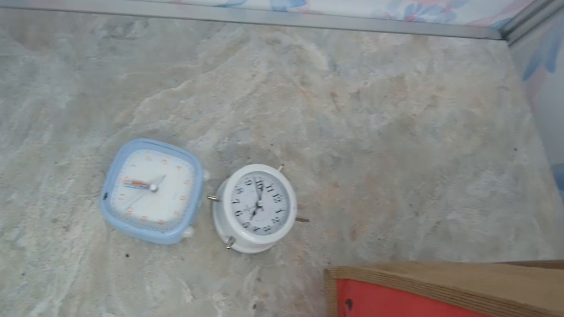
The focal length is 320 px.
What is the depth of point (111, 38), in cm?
38.0
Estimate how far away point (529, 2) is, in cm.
53.5
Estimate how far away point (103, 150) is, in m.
0.35
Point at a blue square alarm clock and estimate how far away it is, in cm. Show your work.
Pixel: (151, 196)
Opposite edges: (105, 178), (200, 203)
Apparent span = sqrt((200 - 105)^2 + (203 - 178)^2) = 98 px
True span: about 9.4 cm
Depth = focal length * true span / apparent span = 320 * 9.4 / 98 = 30.7 cm
